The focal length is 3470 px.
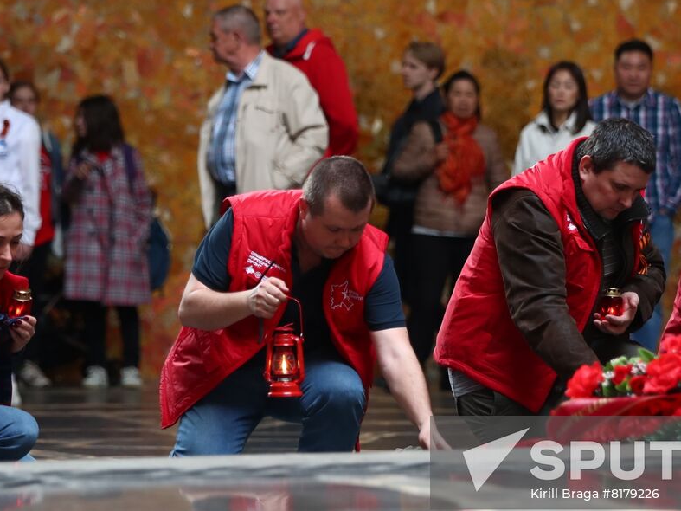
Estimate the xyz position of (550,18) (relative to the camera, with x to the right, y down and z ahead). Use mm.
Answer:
(1297, -1459, 21377)

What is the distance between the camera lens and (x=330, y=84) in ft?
54.6

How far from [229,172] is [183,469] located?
9.64 metres

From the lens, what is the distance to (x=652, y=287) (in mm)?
9780

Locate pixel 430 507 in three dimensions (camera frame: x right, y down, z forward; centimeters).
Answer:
(13, 38, 520)

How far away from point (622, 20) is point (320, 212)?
12577 millimetres

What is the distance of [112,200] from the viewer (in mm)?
19329

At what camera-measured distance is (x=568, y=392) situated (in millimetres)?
6748

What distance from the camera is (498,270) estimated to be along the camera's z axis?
939 centimetres

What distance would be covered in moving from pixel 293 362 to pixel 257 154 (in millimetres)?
6681

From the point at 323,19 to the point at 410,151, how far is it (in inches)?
115

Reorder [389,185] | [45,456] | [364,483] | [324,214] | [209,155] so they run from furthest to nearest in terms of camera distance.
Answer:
[389,185]
[209,155]
[45,456]
[324,214]
[364,483]

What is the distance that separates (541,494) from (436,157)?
13.0 m

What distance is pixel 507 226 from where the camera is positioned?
9.10 m

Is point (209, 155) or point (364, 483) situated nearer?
point (364, 483)

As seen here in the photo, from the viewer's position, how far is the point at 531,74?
21.3 m

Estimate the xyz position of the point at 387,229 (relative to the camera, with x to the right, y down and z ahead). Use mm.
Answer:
(262, -148, 19435)

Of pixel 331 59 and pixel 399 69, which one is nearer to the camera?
pixel 331 59

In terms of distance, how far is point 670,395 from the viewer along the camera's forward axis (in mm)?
6511

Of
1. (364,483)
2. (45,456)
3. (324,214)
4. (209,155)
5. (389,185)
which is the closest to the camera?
(364,483)

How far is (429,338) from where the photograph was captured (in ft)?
58.6

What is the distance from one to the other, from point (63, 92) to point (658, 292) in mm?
11407

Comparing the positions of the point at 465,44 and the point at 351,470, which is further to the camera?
the point at 465,44
